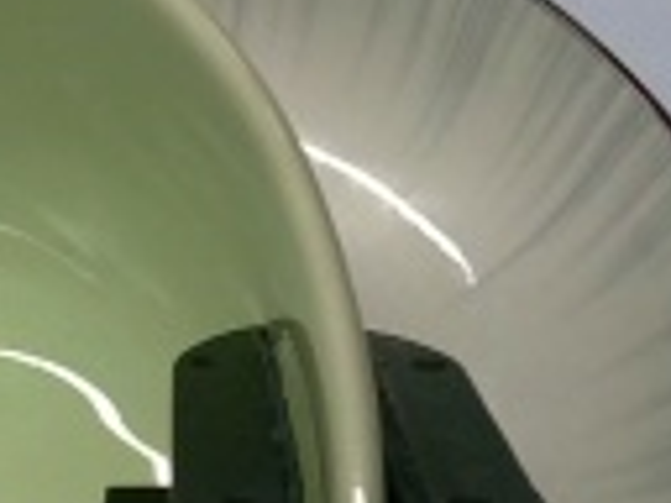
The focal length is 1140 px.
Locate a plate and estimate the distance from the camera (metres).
x=568, y=222, 0.135 metres
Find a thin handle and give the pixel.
no thin handle visible
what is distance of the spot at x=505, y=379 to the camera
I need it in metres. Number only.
0.140
